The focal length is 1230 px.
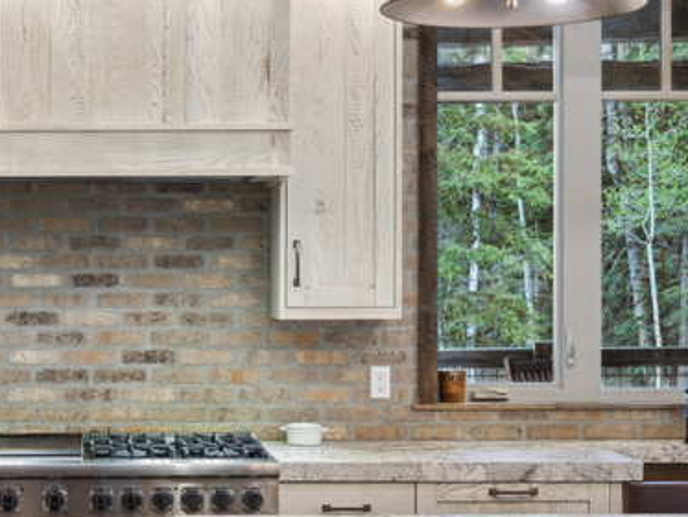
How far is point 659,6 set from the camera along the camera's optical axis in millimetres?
4747

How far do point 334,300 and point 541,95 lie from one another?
115 cm

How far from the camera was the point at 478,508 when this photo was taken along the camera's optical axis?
3.85 meters

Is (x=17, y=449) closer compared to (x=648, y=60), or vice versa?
(x=17, y=449)

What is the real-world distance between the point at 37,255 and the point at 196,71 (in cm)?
90

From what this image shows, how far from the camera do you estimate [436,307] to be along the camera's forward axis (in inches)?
176

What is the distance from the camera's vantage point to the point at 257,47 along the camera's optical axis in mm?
3949

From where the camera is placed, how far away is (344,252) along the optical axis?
13.5 feet

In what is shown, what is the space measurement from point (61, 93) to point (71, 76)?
61 millimetres

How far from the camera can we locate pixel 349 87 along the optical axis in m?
4.11

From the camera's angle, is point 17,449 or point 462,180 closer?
point 17,449

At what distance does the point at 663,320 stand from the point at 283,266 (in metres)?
1.50

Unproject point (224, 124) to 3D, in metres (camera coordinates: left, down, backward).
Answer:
(0.38, -0.42, -3.89)

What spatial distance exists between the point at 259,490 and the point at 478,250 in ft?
4.48

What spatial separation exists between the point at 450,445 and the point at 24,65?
1.89 m

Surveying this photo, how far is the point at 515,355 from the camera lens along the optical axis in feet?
15.2

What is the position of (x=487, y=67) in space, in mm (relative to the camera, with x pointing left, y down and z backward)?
(-494, -678, -4601)

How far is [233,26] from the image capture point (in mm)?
3940

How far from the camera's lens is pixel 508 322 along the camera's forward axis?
4633mm

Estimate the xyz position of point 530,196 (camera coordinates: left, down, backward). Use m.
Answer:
(-0.65, -0.22, -4.66)
